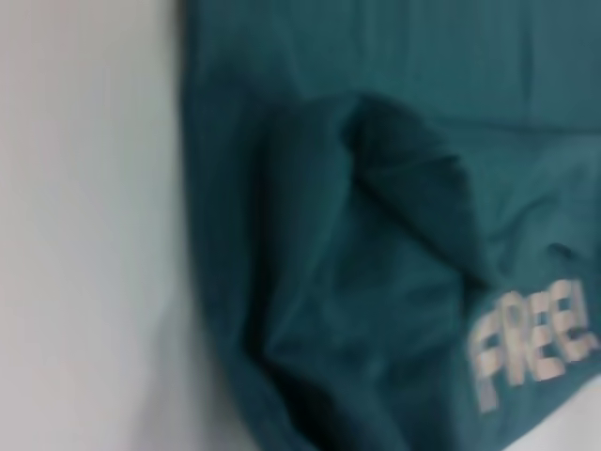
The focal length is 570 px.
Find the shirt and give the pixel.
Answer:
(376, 281)

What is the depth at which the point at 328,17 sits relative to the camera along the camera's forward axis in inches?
10.36
